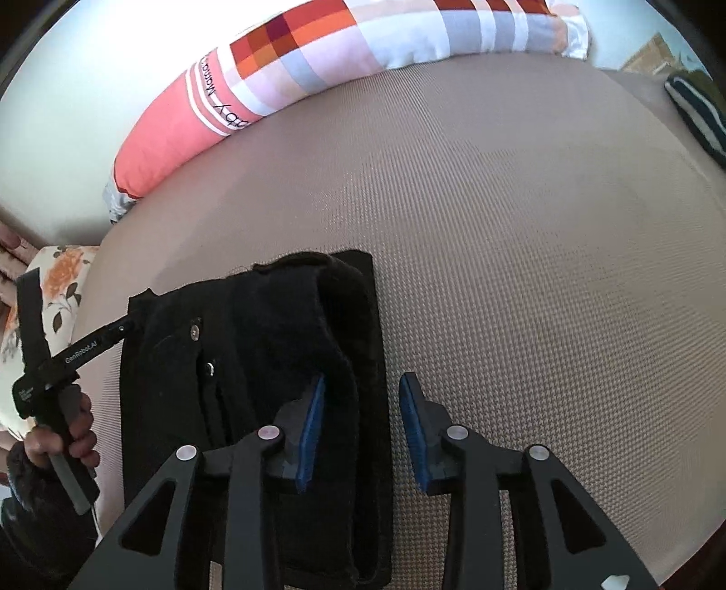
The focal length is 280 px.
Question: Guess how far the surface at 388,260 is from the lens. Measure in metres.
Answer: It's 0.18 metres away.

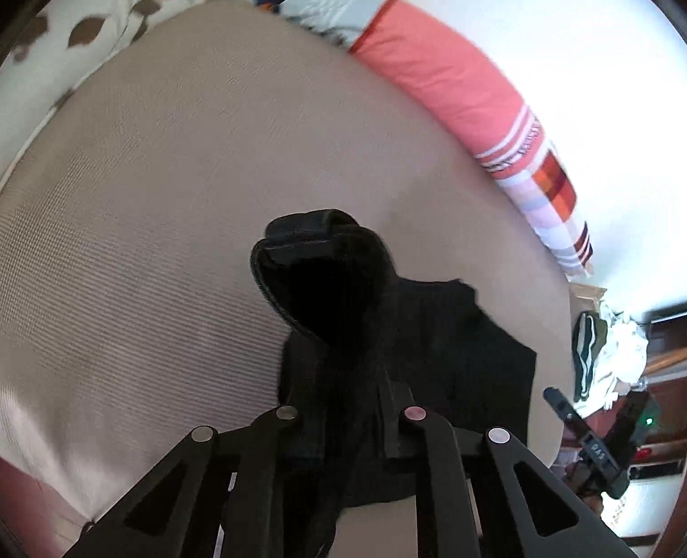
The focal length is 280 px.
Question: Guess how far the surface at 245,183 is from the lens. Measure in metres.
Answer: It's 0.21 metres away.

